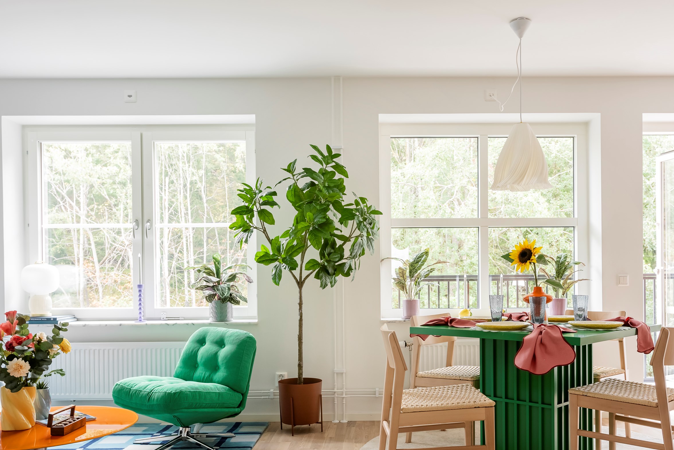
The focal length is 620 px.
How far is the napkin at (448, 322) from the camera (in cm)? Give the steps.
Opposite edges: (410, 327), (476, 321)
Physical span ~ 38.4 cm
Apparent span = sqrt((476 - 410)**2 + (327 - 321)**2) = 66 px
Distance = focal length * physical span / apparent span = 620 * 38.4 / 66 = 360.7 cm
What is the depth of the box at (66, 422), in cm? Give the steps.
Opposite edges: (49, 428), (85, 414)
Physical span ~ 17.2 cm
Apparent span = sqrt((85 - 49)**2 + (428 - 414)**2) = 39 px
Distance = focal length * physical span / apparent span = 620 * 17.2 / 39 = 273.4 cm
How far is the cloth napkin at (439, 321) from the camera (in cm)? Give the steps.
Opposite edges: (410, 327), (475, 321)
Physical span ~ 37.5 cm
Apparent span = sqrt((475 - 410)**2 + (327 - 321)**2) = 65 px
Distance = focal length * physical span / apparent span = 620 * 37.5 / 65 = 357.7 cm
